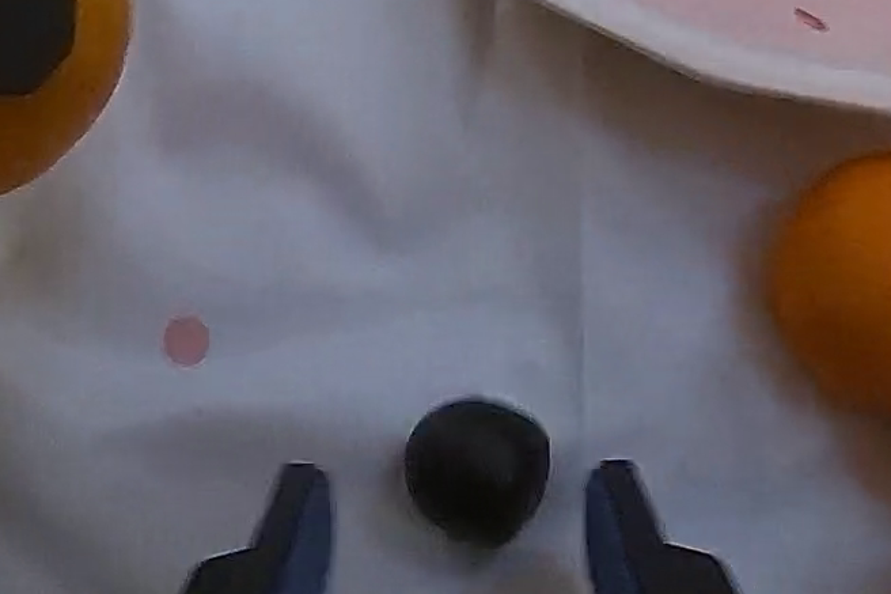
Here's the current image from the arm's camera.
Input: To head to the white cloth at [405, 189], should the small dark fruit at [480, 460] move down or up in the image?
Output: Up
Input: Does the width of the small dark fruit at [480, 460] fall short of 6 centimeters? Yes or no?
Output: Yes
